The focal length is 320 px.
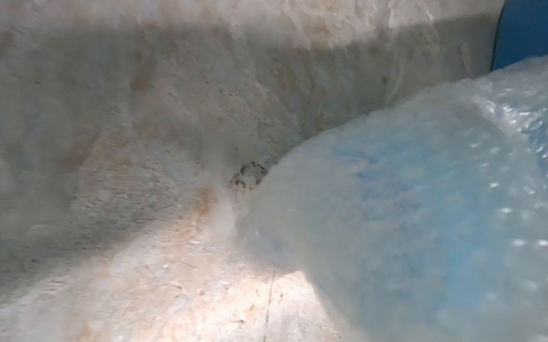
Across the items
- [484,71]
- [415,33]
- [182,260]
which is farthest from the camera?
[484,71]

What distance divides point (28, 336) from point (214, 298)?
0.274 feet

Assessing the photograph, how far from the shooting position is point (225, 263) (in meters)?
0.164

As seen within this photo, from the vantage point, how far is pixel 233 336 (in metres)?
0.168

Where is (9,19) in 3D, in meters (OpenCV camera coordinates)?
(-0.102, -0.054, 0.119)

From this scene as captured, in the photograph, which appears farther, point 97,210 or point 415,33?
point 415,33

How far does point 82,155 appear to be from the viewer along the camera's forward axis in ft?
0.430

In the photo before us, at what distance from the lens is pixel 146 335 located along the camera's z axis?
145 millimetres

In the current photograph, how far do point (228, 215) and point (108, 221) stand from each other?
0.057 meters

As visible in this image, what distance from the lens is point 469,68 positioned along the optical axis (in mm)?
251

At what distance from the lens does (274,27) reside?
17.3cm

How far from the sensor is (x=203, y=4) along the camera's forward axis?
0.155 metres

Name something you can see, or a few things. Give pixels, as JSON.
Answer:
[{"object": "wrapped glass", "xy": [435, 217]}]

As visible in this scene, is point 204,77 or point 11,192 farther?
point 204,77

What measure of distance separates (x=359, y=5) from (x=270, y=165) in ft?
0.338

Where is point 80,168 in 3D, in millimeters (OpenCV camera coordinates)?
(-83, -1, 131)

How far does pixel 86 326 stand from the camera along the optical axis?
0.434ft
